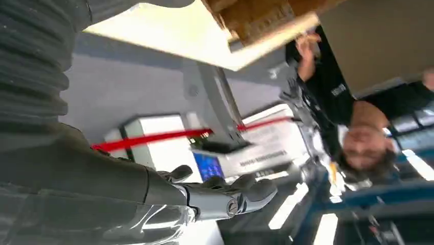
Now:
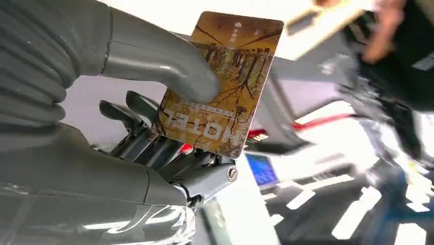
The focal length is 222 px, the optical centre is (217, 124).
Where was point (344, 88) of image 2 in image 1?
[284, 95]
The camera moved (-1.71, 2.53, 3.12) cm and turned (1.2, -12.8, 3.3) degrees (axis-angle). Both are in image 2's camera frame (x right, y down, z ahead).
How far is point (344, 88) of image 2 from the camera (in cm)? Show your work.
Same point in image 1: (284, 95)
Lens distortion: small
With the camera's turn undone = (284, 95) rotated by (-1.2, 12.8, -3.3) degrees = (341, 91)
Disparity in x = 341 - 344 = -3 px, too small to triangulate
Depth: about 184.9 cm
